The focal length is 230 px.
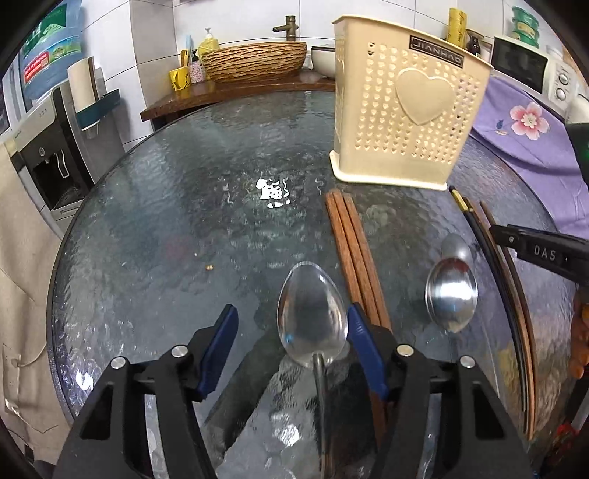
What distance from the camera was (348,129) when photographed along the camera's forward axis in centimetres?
17.1

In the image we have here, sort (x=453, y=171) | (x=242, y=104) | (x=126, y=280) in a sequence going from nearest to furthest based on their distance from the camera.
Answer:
(x=126, y=280)
(x=453, y=171)
(x=242, y=104)

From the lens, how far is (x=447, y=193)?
0.676 feet

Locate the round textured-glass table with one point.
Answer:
(155,206)

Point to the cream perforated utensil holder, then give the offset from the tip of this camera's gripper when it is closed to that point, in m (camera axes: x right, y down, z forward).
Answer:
[401, 111], offset (0.090, -0.149, 0.016)

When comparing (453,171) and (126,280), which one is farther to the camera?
(453,171)

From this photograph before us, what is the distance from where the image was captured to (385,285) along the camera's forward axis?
14.0cm

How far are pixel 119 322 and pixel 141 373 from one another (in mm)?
92

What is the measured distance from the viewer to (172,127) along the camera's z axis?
1.146 ft

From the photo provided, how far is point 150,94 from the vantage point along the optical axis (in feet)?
1.867

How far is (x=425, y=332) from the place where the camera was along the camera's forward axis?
0.117 m

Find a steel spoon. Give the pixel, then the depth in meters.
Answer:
[313,313], 0.108 meters

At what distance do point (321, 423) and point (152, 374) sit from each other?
84 millimetres

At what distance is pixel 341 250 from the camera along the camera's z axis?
15.1 centimetres

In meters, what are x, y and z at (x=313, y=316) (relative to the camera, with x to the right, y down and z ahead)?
(0.010, 0.033, 0.107)

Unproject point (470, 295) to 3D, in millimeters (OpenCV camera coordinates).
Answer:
(112, 29, 108)

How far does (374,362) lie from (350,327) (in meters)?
0.033

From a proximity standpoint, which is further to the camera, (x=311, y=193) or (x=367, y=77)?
(x=311, y=193)

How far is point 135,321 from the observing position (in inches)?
4.86

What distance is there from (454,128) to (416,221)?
0.340 feet
